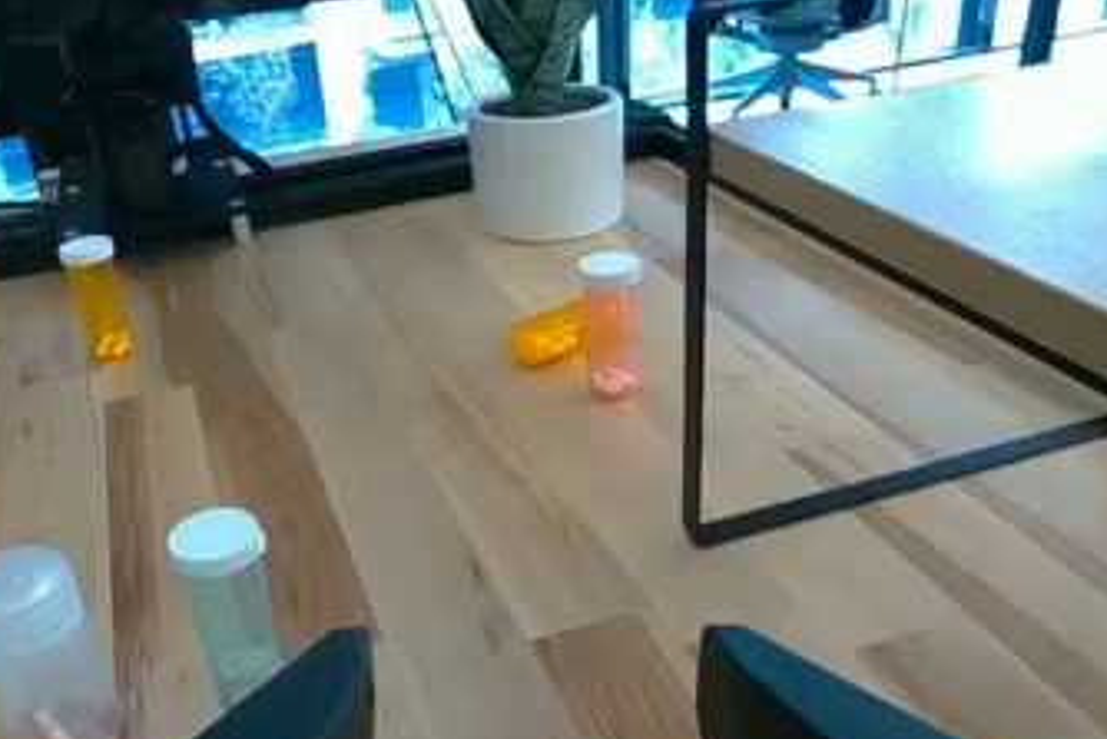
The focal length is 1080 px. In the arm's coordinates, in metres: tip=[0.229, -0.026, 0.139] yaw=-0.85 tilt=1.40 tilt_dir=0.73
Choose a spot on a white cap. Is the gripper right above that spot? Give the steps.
White cap: pixel (213, 545)
Going straight down, the gripper lands: below the picture
Gap right in the picture ~ -0.089 m
Gap up in the picture ~ 0.176 m
Picture right, in the arm's axes = (cos(yaw), sin(yaw)) = (cos(-0.85), sin(-0.85)) = (0.660, -0.751)
Picture up, in the arm's axes = (-sin(yaw), cos(yaw)) = (0.751, 0.660)
Move = gap right * picture right + gap up * picture up = -0.089 * (0.660, -0.751) + 0.176 * (0.751, 0.660) = (0.073, 0.183) m
New position = tip + move = (0.229, -0.026) + (0.073, 0.183) = (0.302, 0.157) m
Length of the move = sqrt(0.073**2 + 0.183**2) = 0.197 m
Lined up (within 0.02 m)? 0.197 >= 0.02, so no
